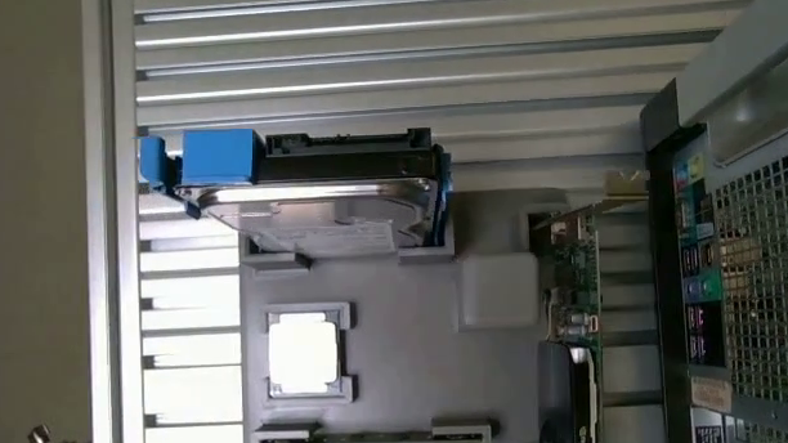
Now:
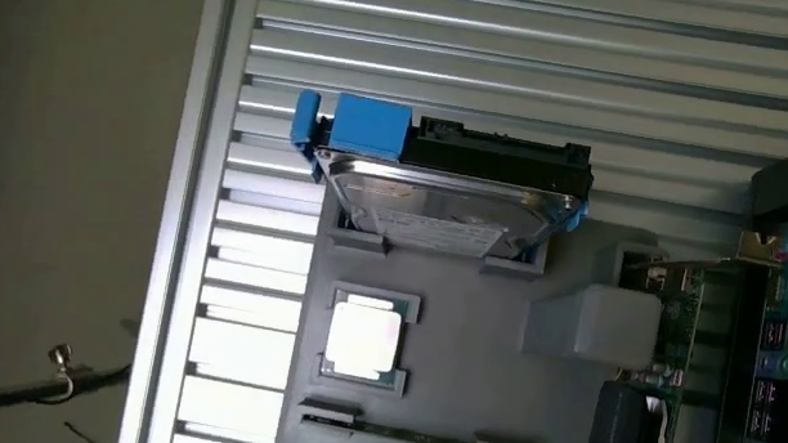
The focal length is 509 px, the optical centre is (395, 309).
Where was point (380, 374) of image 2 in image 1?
[327, 384]
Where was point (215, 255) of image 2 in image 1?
[150, 307]
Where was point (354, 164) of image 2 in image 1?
[217, 194]
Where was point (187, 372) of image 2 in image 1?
[147, 426]
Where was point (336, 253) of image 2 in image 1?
[261, 278]
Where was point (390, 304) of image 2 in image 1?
[322, 316]
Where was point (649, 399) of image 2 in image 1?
[575, 350]
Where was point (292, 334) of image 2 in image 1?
[238, 365]
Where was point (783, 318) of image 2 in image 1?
[693, 243]
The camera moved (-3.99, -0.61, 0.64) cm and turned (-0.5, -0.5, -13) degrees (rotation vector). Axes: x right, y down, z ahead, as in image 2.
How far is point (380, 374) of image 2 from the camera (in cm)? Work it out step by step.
Same point in image 1: (327, 384)
Lens distortion: small
Without the rotation = (327, 384) rotated by (0.5, 0.5, 13) degrees = (317, 363)
Shift in x = 317 - 380 = -63 px
Pixels from centre = 317 - 395 = -78 px
Depth = (focal length · move right - pixels from centre · move ahead) / shift = (509 · (-3.99) - (-78) · 0.64) / (-63) = (-2030.91 - (-49.92)) / (-63) = -1980.99 / (-63) = 31.4 cm
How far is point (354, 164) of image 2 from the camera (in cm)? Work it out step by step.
Same point in image 1: (217, 194)
Lens distortion: small
Without the rotation = (217, 194) rotated by (0.5, 0.5, 13) degrees = (252, 153)
Shift in x = 252 - 354 = -102 px
Pixels from centre = 252 - 395 = -143 px
Depth = (focal length · move right - pixels from centre · move ahead) / shift = (509 · (-3.99) - (-143) · 0.64) / (-102) = (-2030.91 - (-91.52)) / (-102) = -1939.39 / (-102) = 19.0 cm
